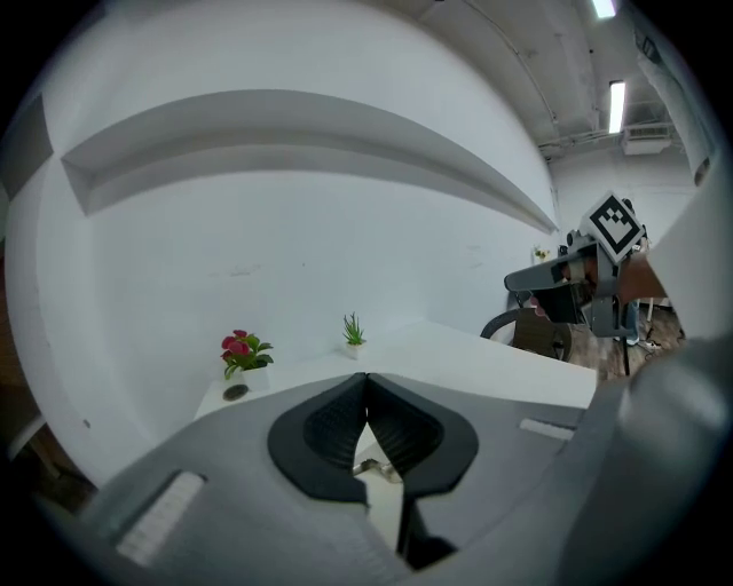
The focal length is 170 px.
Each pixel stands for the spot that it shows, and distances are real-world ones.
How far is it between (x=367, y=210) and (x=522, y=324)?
1160mm

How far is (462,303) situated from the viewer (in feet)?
2.805

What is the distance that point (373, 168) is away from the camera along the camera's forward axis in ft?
1.814

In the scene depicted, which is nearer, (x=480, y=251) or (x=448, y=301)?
(x=448, y=301)

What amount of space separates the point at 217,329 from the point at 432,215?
88.5cm

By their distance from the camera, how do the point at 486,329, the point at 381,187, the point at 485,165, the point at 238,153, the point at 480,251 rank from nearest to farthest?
the point at 238,153 → the point at 381,187 → the point at 485,165 → the point at 480,251 → the point at 486,329

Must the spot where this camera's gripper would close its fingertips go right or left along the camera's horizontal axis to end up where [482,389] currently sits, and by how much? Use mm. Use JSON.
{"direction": "right", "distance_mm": 237}

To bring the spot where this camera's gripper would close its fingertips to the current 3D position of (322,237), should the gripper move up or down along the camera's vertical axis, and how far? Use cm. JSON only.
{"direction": "up", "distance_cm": 21.3}

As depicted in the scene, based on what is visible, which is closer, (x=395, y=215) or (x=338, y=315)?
(x=338, y=315)

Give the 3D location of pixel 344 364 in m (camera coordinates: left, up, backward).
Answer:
(0.064, -0.211, -0.464)

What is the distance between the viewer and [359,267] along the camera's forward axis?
563 millimetres

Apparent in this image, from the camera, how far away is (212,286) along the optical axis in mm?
372

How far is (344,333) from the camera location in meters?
0.559

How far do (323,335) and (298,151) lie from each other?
590 mm

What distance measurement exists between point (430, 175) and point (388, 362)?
2.603ft

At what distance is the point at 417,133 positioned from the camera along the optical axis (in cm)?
48.3

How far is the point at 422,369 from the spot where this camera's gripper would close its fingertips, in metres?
0.355

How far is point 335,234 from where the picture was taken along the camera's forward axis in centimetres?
51.6

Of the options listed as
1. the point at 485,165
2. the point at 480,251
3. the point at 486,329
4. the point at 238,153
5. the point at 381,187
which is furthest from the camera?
the point at 486,329

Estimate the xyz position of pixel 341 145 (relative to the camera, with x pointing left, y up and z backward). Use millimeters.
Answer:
(85, 498, -490)

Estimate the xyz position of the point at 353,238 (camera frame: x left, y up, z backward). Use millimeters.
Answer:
(43, 167, -545)

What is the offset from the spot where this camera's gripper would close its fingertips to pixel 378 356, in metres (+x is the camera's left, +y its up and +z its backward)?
(-0.027, -0.142, -0.378)

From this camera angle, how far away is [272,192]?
0.418 m

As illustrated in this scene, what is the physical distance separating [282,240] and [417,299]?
540 mm

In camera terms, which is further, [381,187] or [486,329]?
[486,329]

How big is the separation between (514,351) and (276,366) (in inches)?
27.31

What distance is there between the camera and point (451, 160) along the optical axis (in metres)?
0.661
